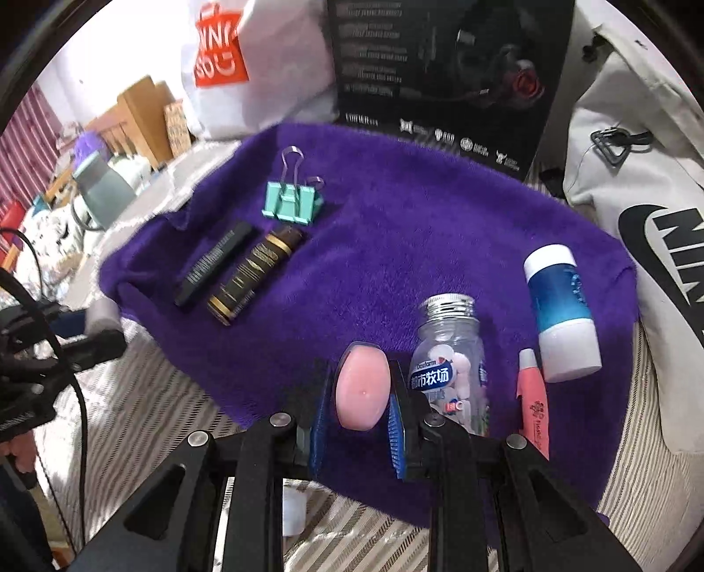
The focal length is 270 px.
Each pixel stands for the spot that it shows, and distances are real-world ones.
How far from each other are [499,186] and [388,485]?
197mm

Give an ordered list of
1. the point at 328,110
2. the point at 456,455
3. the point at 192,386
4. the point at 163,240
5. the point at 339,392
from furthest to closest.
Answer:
the point at 328,110 → the point at 163,240 → the point at 192,386 → the point at 339,392 → the point at 456,455

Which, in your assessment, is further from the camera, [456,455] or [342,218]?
[342,218]

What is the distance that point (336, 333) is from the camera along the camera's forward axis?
0.148 metres

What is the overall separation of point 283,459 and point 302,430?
0.011 metres

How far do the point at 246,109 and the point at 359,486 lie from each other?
1.107 ft

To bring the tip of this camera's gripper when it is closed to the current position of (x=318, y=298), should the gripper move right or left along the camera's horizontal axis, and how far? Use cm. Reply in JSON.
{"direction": "left", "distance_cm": 2.4}

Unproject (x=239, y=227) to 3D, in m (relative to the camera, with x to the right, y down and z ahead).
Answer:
(-0.087, -0.053, 0.181)

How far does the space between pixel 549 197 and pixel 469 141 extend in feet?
0.329

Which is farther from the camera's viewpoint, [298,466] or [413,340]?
[413,340]

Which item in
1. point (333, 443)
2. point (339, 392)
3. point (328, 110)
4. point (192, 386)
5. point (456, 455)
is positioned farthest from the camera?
point (328, 110)

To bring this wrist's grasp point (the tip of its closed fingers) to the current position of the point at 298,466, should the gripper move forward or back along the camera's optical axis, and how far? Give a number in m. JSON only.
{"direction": "back", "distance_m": 0.065}

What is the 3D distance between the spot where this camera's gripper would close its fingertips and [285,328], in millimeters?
52

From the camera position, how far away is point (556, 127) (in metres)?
0.161

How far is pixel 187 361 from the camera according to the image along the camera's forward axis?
0.401ft

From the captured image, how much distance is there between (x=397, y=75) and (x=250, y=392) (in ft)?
0.907

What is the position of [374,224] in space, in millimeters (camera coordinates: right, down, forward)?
(12, -52, 183)

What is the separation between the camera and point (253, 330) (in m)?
0.152

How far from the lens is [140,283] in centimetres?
14.7

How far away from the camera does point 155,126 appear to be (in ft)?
1.577

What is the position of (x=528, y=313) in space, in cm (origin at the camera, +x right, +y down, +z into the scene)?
(10.6, 0.9, 14.3)

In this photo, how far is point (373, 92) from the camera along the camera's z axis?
0.210 meters

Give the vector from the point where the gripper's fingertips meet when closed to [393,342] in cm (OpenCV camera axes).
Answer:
(1.8, -1.3, 1.4)

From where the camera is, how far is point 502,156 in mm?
200

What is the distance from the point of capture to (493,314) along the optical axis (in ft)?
0.478

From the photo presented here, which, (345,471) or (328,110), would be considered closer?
(345,471)

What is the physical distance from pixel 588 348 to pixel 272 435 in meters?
0.143
